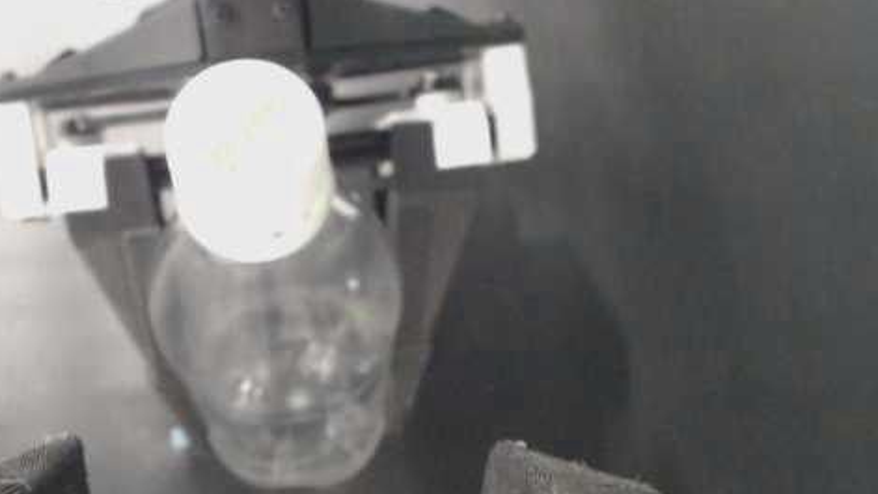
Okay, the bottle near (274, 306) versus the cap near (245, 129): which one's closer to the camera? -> Closer: the cap
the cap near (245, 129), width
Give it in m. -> About 0.032 meters.
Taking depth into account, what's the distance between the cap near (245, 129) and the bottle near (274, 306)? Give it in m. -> 0.054 meters
